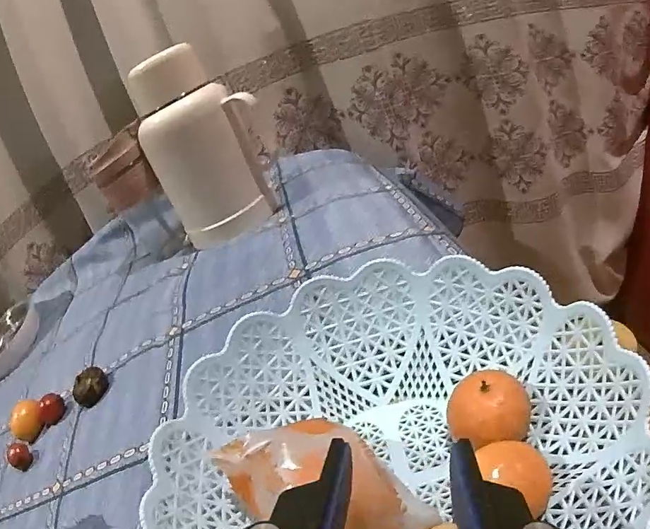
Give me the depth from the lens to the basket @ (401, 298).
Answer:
About 24.0 centimetres
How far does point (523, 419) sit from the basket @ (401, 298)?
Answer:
About 9.9 centimetres
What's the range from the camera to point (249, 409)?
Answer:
About 21.9 centimetres
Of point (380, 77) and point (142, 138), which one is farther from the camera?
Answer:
Point (380, 77)
